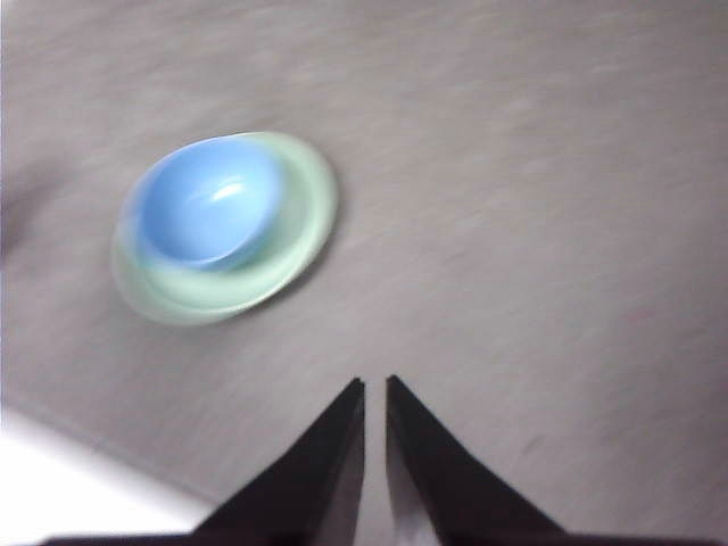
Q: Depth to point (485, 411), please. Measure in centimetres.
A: 40.0 cm.
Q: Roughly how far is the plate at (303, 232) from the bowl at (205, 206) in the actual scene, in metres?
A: Straight line: 0.101 m.
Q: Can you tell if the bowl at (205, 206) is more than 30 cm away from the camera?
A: Yes
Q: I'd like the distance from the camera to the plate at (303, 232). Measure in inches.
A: Looks like 19.2 in.
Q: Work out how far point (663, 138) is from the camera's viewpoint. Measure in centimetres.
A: Close to 49.3 cm.
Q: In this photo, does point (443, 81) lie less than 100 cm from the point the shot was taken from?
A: Yes
